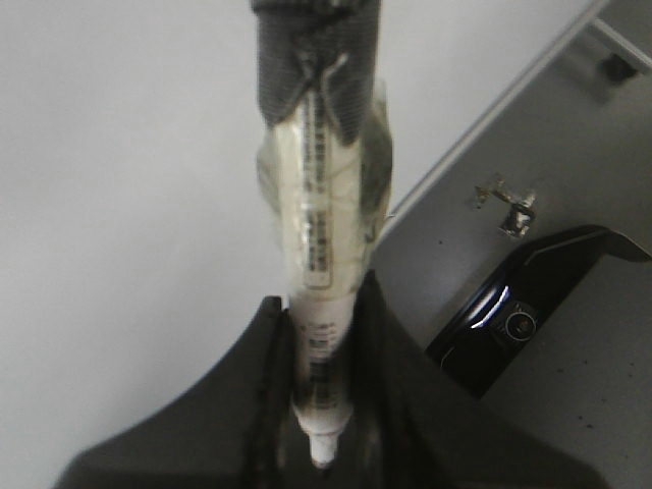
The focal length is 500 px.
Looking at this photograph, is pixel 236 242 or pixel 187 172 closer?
pixel 187 172

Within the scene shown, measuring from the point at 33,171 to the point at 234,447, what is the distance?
0.208 meters

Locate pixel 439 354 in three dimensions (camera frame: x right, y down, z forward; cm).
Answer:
(22.0, 25.9, 98.0)

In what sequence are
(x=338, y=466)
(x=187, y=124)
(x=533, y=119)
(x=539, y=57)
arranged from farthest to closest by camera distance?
(x=533, y=119)
(x=539, y=57)
(x=187, y=124)
(x=338, y=466)

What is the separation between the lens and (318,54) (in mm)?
78

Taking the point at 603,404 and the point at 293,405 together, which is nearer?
the point at 293,405

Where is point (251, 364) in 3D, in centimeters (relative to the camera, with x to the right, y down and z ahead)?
(-1.3, 2.5, 8.8)

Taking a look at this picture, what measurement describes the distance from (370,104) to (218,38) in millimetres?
179

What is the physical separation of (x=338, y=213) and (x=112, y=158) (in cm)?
18.5

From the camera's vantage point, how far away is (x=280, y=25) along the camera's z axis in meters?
0.078

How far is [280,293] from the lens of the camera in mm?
375

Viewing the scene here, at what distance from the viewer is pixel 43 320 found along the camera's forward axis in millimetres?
266

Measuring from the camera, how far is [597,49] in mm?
1073

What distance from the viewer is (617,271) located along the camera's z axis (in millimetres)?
782

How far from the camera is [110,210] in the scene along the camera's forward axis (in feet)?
0.841

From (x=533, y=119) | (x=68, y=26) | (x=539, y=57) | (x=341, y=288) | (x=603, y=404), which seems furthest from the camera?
(x=533, y=119)

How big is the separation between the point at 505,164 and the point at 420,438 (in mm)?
1089

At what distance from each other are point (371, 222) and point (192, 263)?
228 millimetres

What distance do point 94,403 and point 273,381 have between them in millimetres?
285

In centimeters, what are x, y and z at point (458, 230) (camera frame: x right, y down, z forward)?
(28.3, 1.9, 107.3)

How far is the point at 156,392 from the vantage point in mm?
351

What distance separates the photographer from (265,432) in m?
0.073

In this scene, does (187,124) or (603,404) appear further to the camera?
(603,404)
